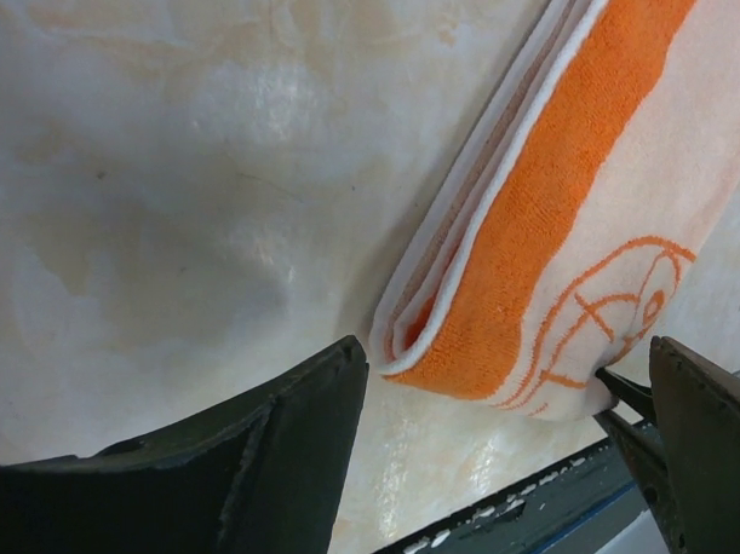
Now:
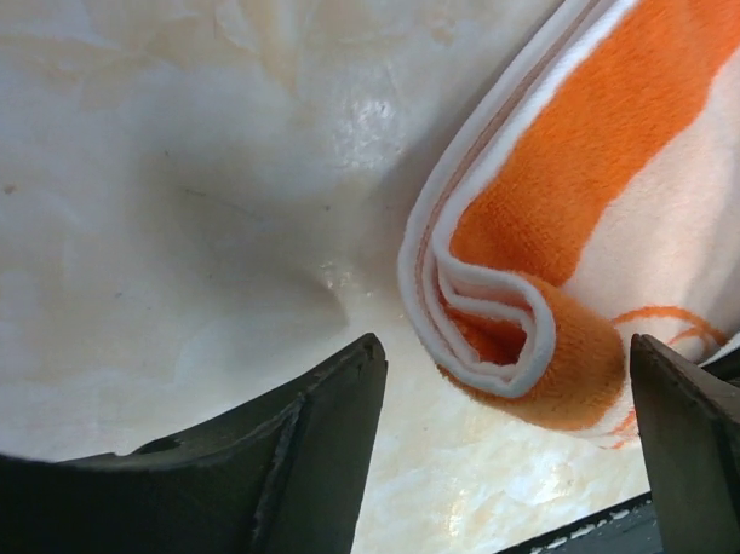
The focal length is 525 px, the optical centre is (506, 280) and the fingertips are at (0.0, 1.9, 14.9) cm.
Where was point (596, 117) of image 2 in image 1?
[585, 103]
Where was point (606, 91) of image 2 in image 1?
[591, 80]
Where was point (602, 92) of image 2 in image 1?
[589, 81]
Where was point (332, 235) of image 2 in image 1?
[357, 212]
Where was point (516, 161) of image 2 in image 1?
[527, 152]
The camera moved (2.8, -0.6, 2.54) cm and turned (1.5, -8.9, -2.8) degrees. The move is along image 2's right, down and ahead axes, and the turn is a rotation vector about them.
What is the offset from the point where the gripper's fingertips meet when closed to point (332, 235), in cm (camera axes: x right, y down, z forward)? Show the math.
Match in image 1: (357, 212)
Lens distortion: small
Corrected for the turn = (357, 212) rotated by (-1.5, 8.9, 2.8) degrees = (445, 223)
Disparity in x = 445 - 332 = 113 px
Pixels from centre = 445 - 506 = -61 px
Depth = (focal length * move right - pixels from centre * move ahead) / disparity = (525 * 2.8 - (-61) * 2.54) / 113 = (1470 - (-154.94)) / 113 = 1624.94 / 113 = 14.4 cm
Right of the camera = (x - centre x) * depth / focal length = (332 - 506) * 14.4 / 525 = -4.8 cm
Down from the camera = (y - centre y) * depth / focal length = (235 - 280) * 14.4 / 525 = -1.2 cm
From the fingertips = (right, down, depth) - fingertips = (-4.8, -1.2, 14.4) - (0.0, 1.9, 14.9) = (-4.8, -3.1, -0.5) cm
Would closing now pinch that exact spot? no
